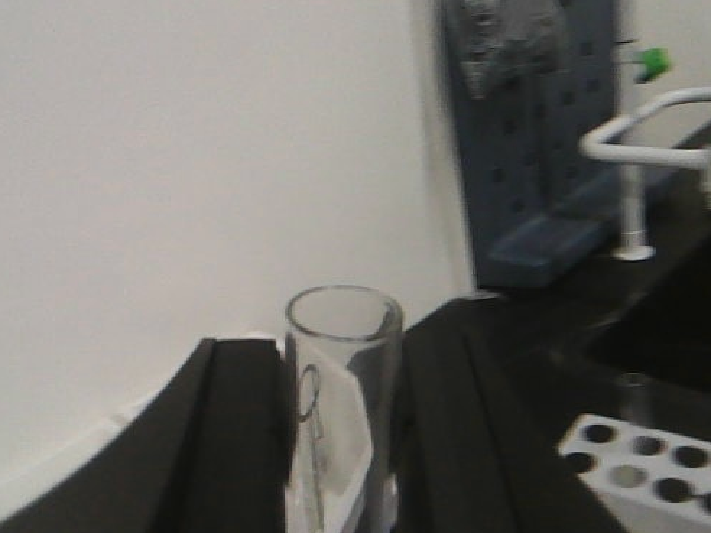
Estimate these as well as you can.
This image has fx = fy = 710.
I need to know which of point (523,226) and point (630,527) is farther from the camera. Answer: Between point (523,226) and point (630,527), the one lying at greater depth is point (523,226).
Please compute the straight-line distance between point (630,527) and point (551,318). In inches, please. Answer: A string stretched from point (630,527) to point (551,318) would measure 16.2 inches.
Where along the depth axis is point (385,457), counting from the camera? In inches, please. Answer: The estimated depth of point (385,457) from the camera is 4.3 inches.
